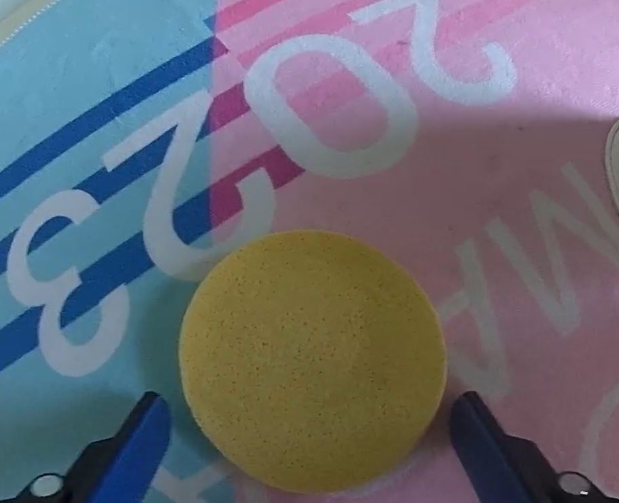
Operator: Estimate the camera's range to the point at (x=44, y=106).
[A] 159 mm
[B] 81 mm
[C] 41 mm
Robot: [A]
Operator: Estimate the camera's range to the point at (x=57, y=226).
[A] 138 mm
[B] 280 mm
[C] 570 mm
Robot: [A]
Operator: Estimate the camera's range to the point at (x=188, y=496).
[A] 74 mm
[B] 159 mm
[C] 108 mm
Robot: [C]
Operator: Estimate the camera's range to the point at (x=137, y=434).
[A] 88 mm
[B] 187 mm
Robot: [A]
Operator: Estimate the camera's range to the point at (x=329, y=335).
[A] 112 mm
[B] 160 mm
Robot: [A]
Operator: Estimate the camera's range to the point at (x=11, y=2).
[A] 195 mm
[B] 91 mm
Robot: [A]
